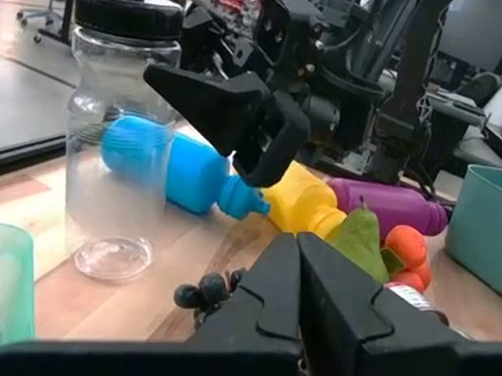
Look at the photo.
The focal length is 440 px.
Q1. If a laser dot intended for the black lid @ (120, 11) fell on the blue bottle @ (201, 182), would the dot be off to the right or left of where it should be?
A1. Right

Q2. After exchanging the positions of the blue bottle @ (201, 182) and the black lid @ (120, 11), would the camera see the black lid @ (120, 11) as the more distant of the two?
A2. Yes

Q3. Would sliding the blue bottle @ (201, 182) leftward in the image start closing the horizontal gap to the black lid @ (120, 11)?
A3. Yes

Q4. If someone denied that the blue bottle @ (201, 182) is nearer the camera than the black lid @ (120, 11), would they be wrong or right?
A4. Right

